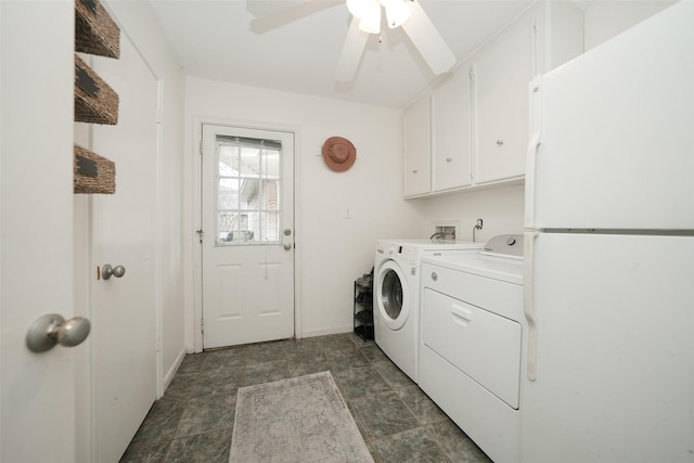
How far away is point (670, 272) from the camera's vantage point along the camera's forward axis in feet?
2.08

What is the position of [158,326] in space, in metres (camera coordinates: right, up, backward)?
(-1.15, -0.59, -1.51)

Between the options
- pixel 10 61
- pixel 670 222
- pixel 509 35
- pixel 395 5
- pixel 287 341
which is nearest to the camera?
pixel 10 61

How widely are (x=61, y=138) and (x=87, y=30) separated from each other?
0.49 m

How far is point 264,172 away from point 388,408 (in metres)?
2.07

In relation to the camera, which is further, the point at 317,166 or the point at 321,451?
the point at 317,166

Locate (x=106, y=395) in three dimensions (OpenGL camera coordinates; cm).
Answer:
(-100, -68, -102)

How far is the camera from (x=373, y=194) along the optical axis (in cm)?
261

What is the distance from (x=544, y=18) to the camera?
4.37ft

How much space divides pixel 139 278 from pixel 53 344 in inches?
42.6

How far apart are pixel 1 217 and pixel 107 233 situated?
865mm

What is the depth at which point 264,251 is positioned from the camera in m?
2.29

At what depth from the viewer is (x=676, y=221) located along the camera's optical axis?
632 mm

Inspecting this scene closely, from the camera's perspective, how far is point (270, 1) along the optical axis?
1.07 m

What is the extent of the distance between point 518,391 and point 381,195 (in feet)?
6.44

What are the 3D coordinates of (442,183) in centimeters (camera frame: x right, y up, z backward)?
(82, 41, -209)

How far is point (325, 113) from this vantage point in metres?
2.43

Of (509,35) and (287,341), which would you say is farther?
(287,341)

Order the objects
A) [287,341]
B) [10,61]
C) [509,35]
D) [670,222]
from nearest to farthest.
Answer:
[10,61], [670,222], [509,35], [287,341]

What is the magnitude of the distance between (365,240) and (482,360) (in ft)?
5.17

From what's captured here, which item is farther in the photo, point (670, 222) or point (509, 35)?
point (509, 35)

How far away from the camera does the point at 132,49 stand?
123 cm

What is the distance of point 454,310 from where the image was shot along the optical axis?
1329 mm
